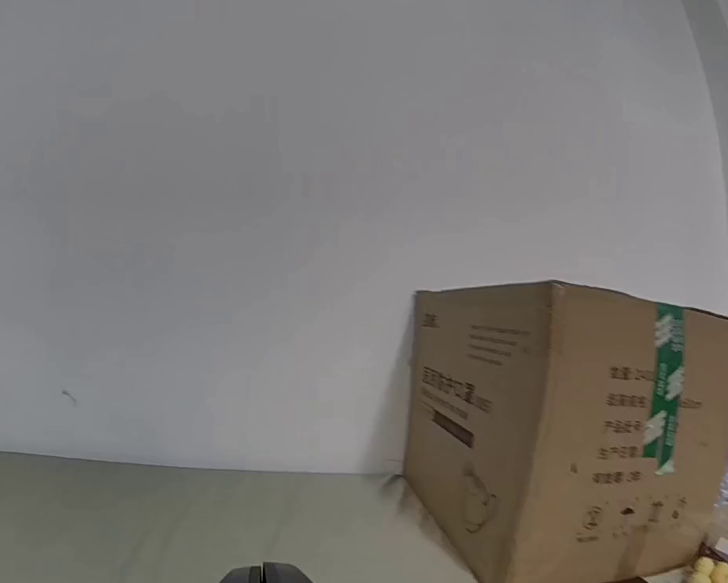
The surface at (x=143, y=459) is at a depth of 1019 mm.
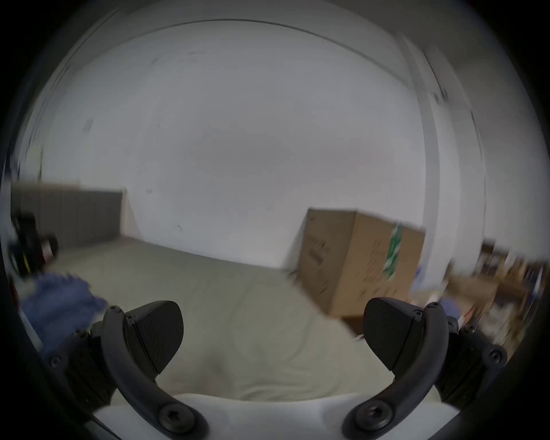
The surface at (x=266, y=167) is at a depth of 1120 mm.
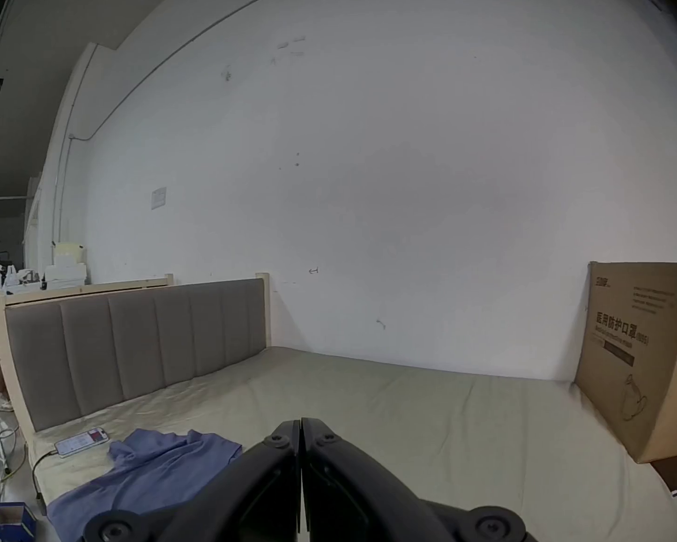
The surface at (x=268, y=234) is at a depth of 1356 mm.
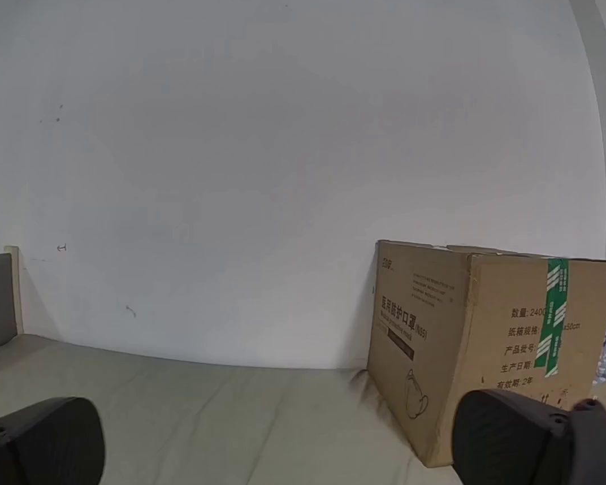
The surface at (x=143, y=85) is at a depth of 1065 mm.
